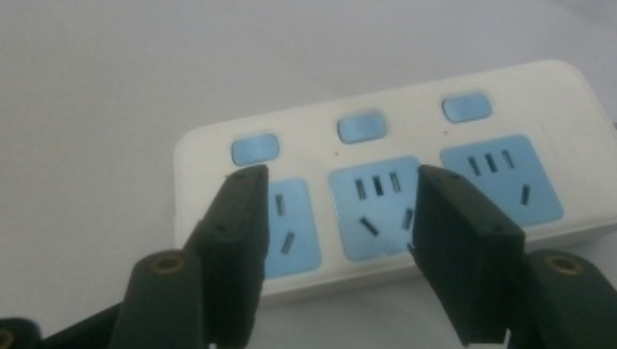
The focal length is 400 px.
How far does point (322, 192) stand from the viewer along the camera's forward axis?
14.3cm

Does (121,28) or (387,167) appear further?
(121,28)

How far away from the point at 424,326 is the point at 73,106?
7.75 inches

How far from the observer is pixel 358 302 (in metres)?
0.15

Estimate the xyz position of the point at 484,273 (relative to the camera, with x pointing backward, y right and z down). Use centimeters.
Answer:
(-7.0, 3.1, 1.7)

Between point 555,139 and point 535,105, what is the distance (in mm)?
16

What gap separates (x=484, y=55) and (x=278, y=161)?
0.13m

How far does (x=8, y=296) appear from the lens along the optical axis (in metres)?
0.17

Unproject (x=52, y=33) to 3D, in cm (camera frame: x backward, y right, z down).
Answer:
(-22.7, -14.8, -8.1)

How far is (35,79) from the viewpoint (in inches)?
8.40

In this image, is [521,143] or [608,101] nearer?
[521,143]

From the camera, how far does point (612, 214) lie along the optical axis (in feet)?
0.43

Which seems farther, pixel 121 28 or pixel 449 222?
pixel 121 28

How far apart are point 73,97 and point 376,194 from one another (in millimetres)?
168

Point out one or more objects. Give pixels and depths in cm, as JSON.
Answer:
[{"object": "white power strip", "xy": [561, 123], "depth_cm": 14.8}]

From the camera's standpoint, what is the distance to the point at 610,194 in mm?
135

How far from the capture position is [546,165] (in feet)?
0.46

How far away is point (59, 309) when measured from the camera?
162mm
